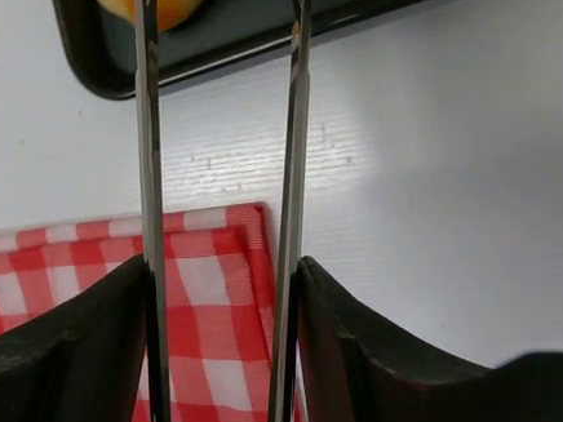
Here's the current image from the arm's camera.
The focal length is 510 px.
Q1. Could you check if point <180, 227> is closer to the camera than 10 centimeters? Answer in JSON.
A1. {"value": false}

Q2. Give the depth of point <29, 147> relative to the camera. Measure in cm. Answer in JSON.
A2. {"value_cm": 33.6}

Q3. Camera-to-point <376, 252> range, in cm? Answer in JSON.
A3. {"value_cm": 26.0}

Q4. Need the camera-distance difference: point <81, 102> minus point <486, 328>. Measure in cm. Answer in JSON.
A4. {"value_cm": 6.7}

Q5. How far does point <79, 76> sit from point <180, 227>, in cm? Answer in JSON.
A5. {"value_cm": 10.6}

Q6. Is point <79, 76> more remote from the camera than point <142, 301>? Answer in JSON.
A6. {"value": true}

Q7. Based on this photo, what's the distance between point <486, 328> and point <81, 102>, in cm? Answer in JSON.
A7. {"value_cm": 26.5}

